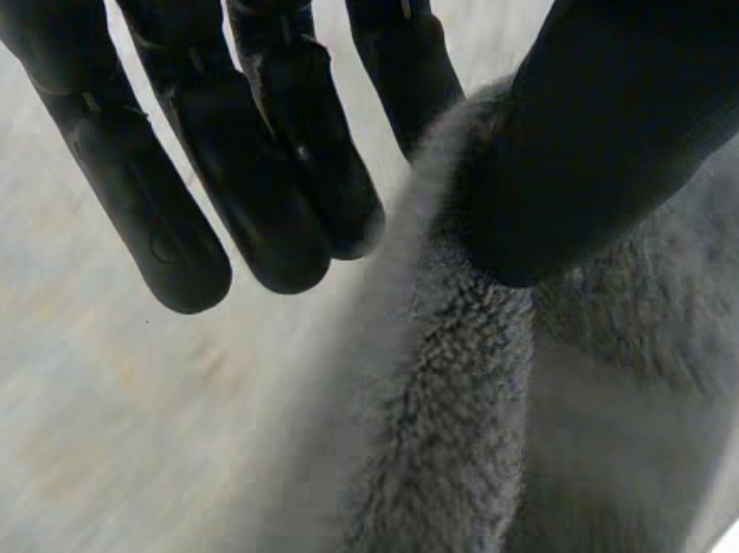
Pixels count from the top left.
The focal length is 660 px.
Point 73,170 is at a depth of 22.2 inches.
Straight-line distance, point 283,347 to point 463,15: 14.7 inches.
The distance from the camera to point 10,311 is 20.9 inches.
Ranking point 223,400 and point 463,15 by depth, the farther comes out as point 463,15.
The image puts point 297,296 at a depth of 22.4 inches.
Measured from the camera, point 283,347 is 22.0 inches away.
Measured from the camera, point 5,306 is 20.9 inches away.
